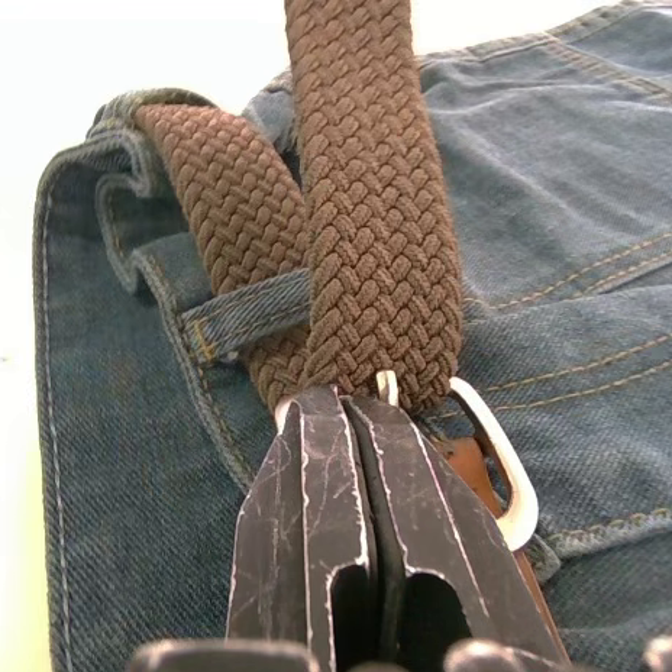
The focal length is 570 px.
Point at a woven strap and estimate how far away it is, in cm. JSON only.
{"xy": [370, 225], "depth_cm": 10.8}
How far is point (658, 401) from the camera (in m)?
0.12
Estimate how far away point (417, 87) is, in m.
0.12
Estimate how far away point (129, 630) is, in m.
0.10
